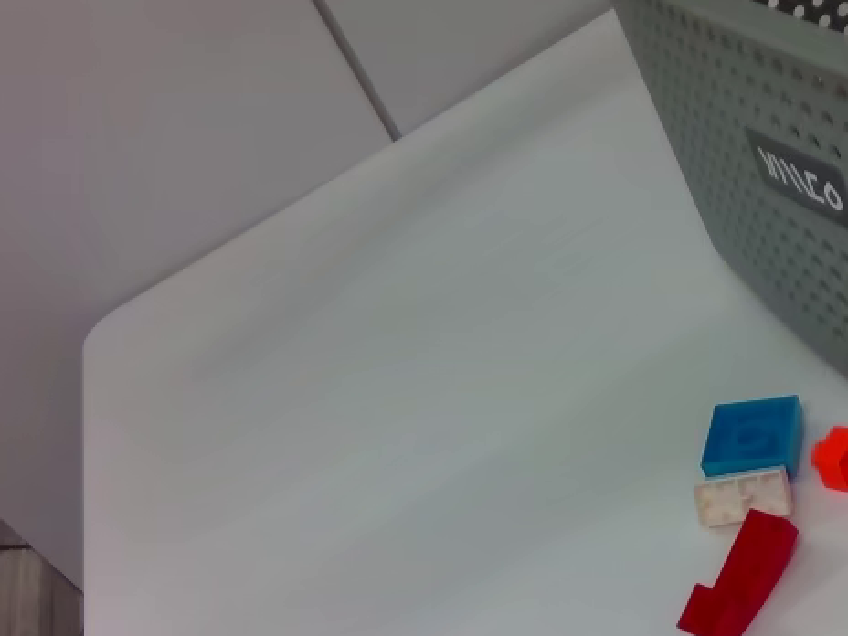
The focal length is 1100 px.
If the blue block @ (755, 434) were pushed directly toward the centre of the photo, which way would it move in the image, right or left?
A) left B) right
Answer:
A
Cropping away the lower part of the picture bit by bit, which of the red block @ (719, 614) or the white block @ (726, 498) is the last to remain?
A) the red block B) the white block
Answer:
B
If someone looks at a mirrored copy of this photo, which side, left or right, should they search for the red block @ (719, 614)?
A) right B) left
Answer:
B
